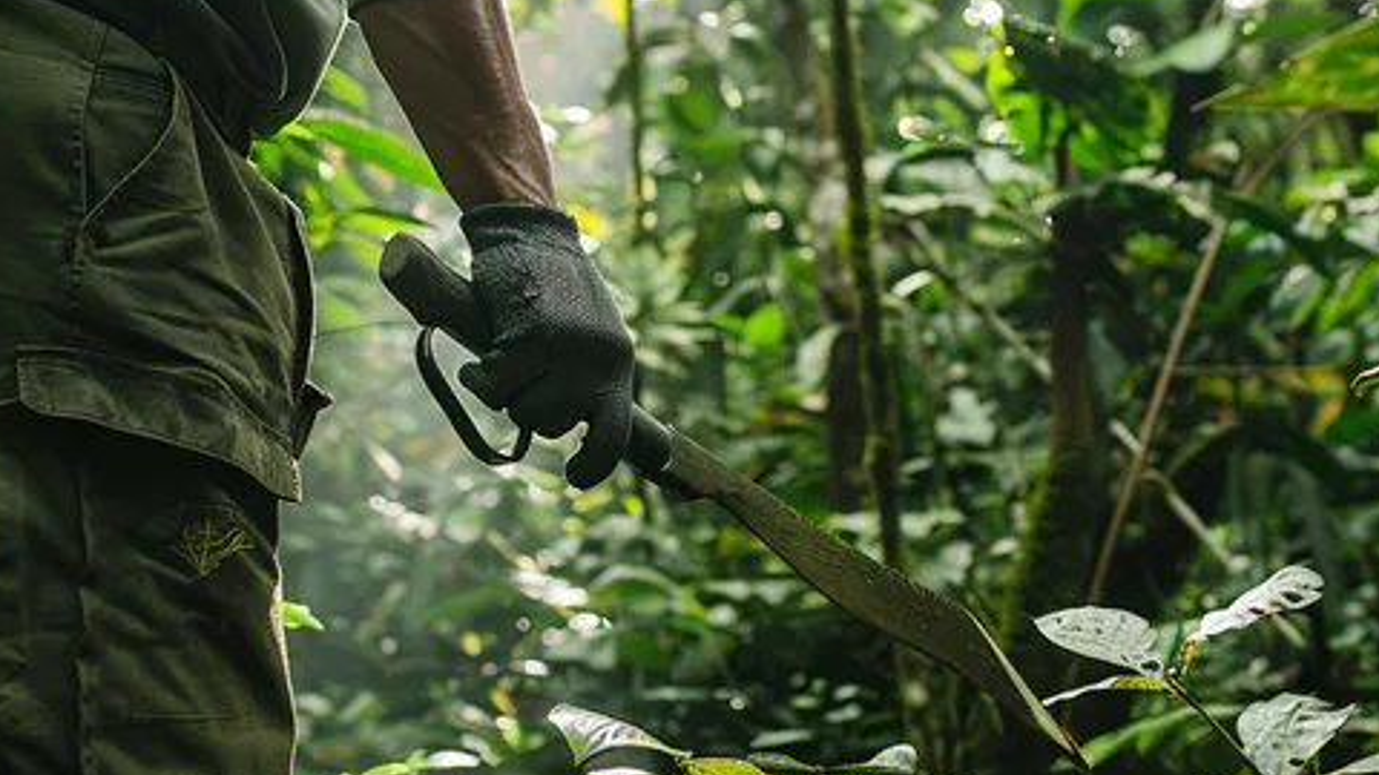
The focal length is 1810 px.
(1) Do you think the black glove or the cargo pocket near (130, 604) is closer to the camera?
Solution: cargo pocket
(2) Do you think the surface at (116, 116) or the machete is closer to the camera?
Solution: surface at (116, 116)
(3) Do you think the machete handle or the surface at (110, 388) is closer to the camera?
Solution: surface at (110, 388)
(4) what is distance of the surface at (182, 365) to the camera
Report lengths in cm.
Solution: 96.7
(5) Could you tell me how far apart the cargo pocket near (130, 604) and the machete handle near (472, 334) really are in cm?
Solution: 26.5
(6) What's the distance from my viewpoint to the surface at (139, 653) in cm?
Solution: 91.4
